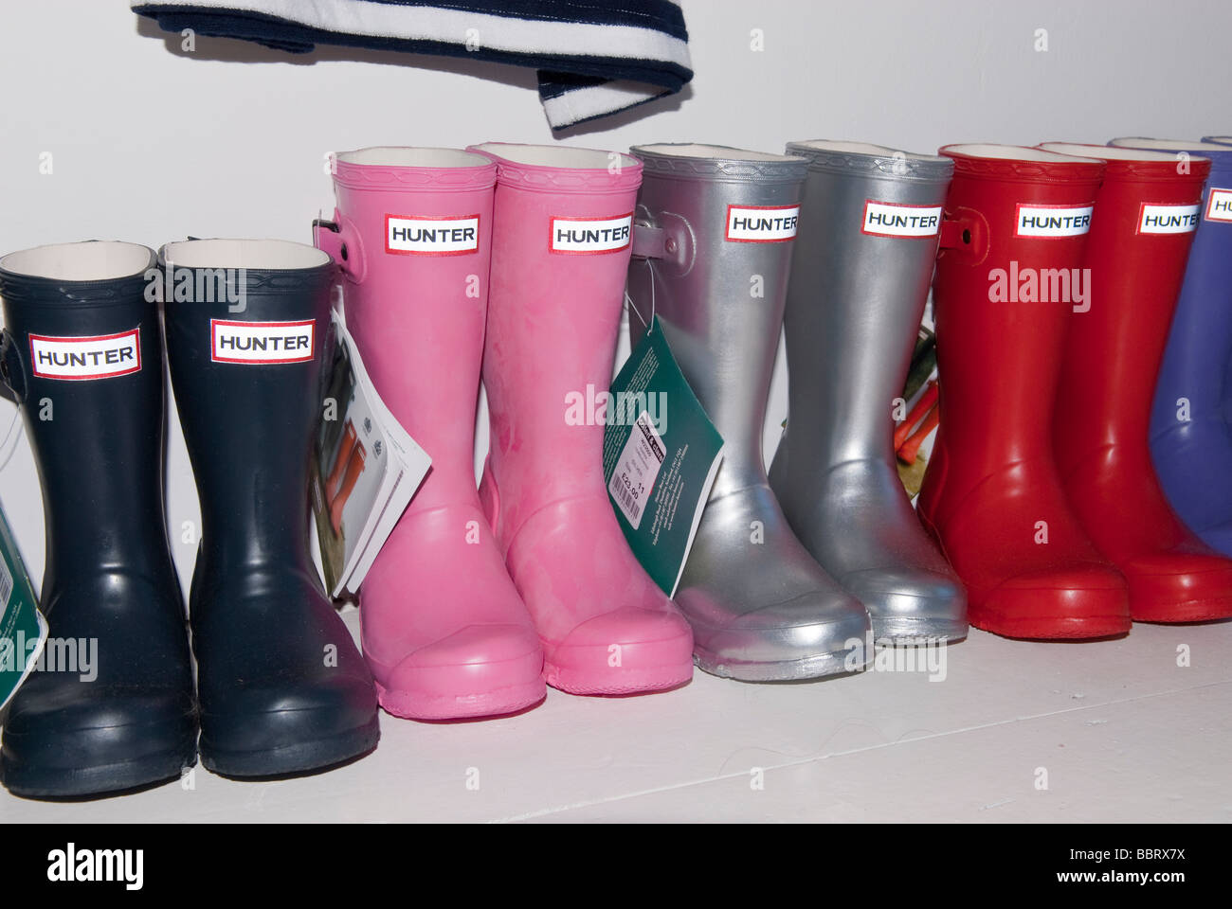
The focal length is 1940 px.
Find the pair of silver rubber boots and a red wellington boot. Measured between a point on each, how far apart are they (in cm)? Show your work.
Pair of silver rubber boots: pixel (844, 393), depth ≈ 105.1 cm
Red wellington boot: pixel (1011, 397), depth ≈ 106.8 cm
Difference in the image plane ≈ 9.4 cm
Depth difference = 106.8 − 105.1 = 1.7 cm
Distance = √(difference in the image plane² + depth difference²) = √(9.4² + 1.7²) = 9.6 cm
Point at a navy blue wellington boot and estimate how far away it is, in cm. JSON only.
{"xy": [262, 510], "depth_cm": 92.7}
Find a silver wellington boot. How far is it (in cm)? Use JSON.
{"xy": [730, 375], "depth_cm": 101.1}
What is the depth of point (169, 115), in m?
0.977
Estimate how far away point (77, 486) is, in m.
0.901
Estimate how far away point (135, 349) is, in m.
0.893
